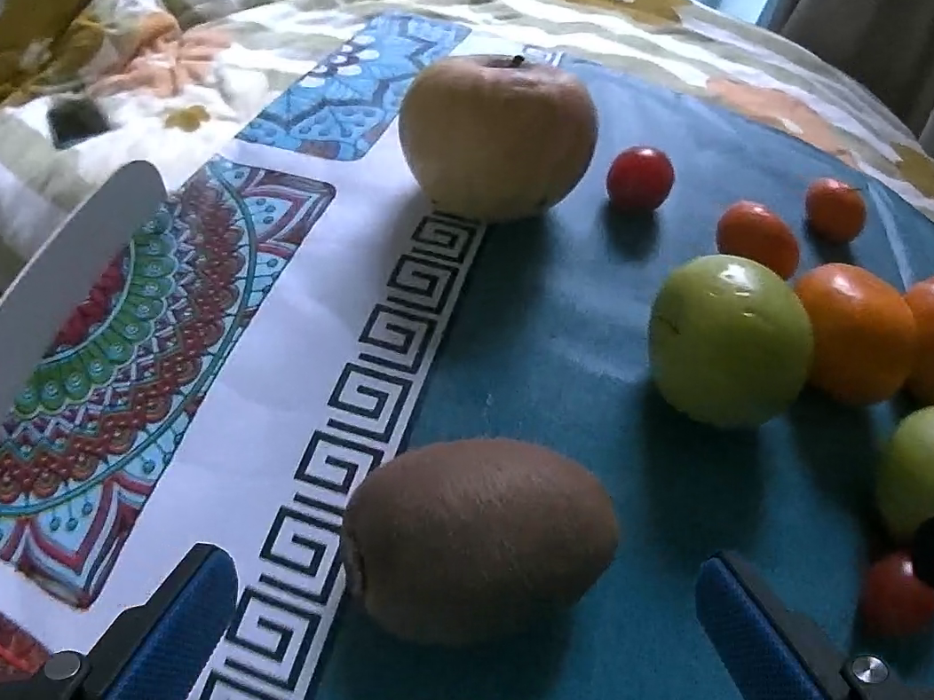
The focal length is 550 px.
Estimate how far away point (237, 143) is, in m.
0.216
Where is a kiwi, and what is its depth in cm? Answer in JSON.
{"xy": [470, 542], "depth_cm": 10.9}
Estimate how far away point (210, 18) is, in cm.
69.0
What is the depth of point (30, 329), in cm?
13.4
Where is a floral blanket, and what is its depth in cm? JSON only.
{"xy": [178, 13], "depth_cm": 66.4}
